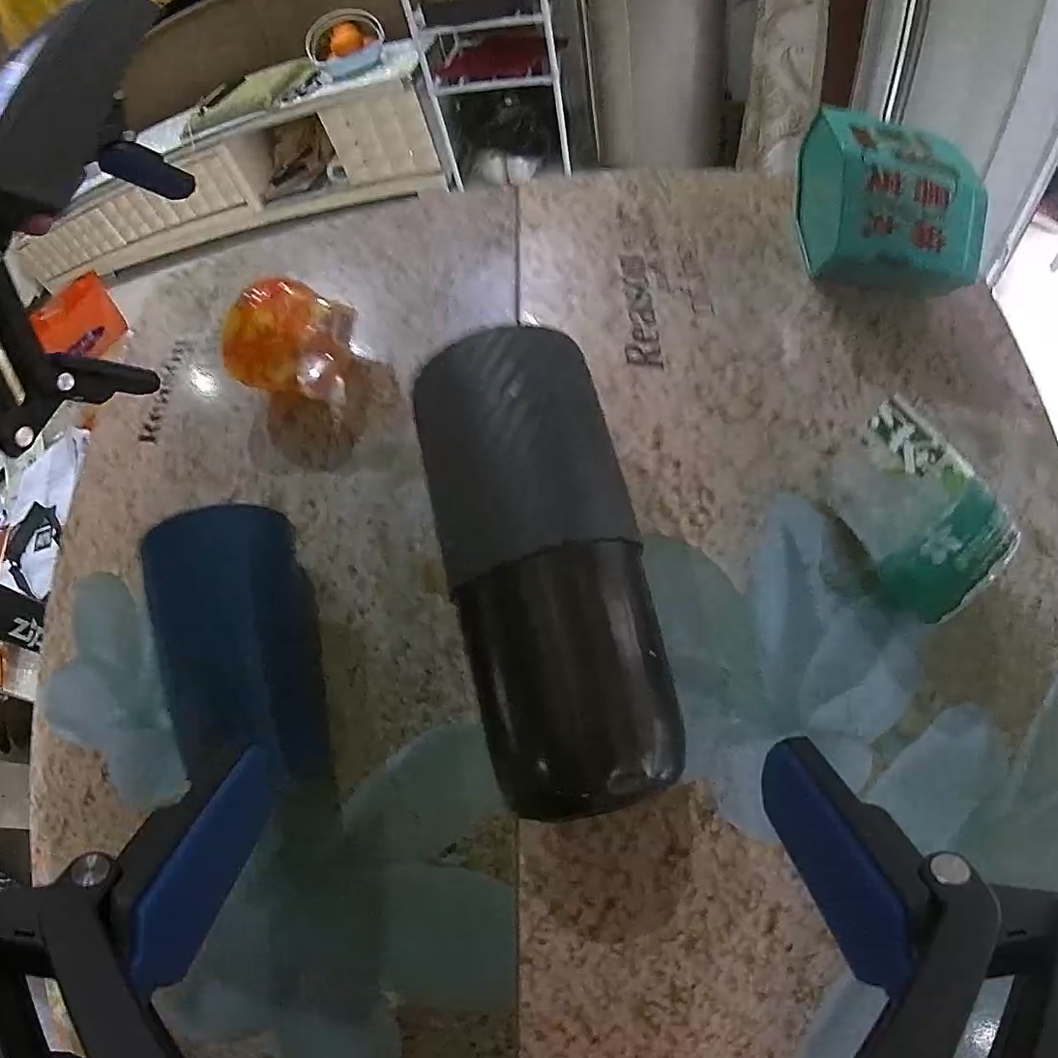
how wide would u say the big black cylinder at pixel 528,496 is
6.7 centimeters
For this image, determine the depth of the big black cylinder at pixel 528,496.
19.5 centimeters
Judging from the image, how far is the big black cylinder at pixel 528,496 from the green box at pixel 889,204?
24.4 centimeters
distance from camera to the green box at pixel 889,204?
21.3 centimeters
